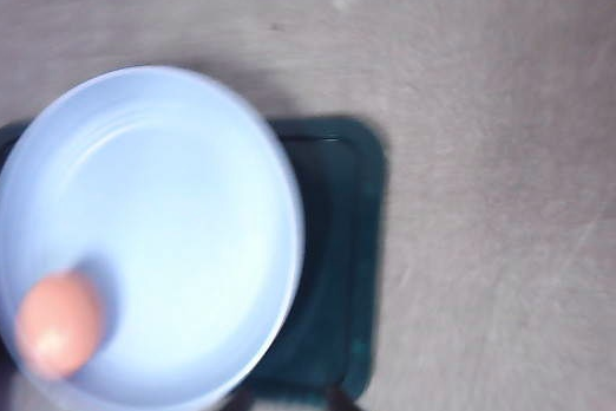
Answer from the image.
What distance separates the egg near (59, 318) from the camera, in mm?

approximately 297 millimeters

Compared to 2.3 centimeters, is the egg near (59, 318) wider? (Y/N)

Y

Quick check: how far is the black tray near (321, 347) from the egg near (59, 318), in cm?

approximately 14.6 centimeters

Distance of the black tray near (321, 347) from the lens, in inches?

approximately 11.6 inches

